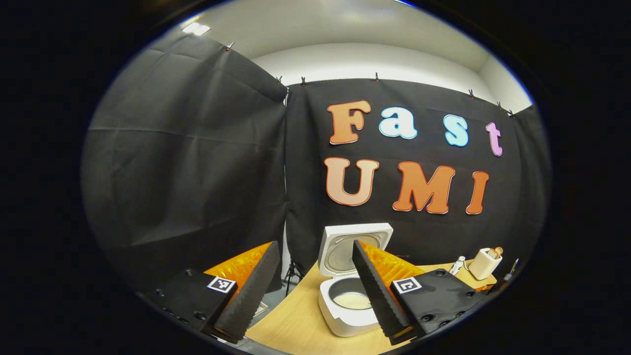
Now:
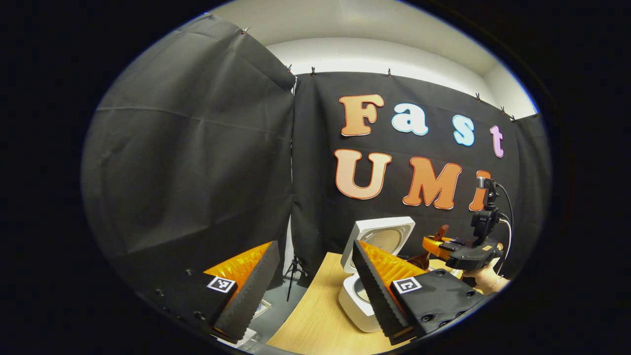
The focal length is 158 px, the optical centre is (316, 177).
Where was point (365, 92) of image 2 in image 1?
[352, 99]
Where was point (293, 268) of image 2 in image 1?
[290, 273]
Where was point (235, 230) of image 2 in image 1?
[229, 233]
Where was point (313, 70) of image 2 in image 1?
[303, 80]
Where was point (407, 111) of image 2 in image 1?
[395, 115]
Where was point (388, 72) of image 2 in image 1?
[376, 76]
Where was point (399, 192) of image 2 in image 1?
[389, 197]
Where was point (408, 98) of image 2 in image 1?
[396, 102]
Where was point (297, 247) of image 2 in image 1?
[293, 252]
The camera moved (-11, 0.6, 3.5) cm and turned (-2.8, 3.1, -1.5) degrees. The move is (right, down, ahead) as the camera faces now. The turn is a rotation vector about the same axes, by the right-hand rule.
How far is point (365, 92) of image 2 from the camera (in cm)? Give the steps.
Same point in image 1: (352, 99)
Lens distortion: too large to triangulate
Estimated depth ≈ 82.5 cm
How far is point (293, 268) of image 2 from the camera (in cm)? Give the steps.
Same point in image 1: (290, 273)
Lens distortion: too large to triangulate
Estimated depth ≈ 110.5 cm
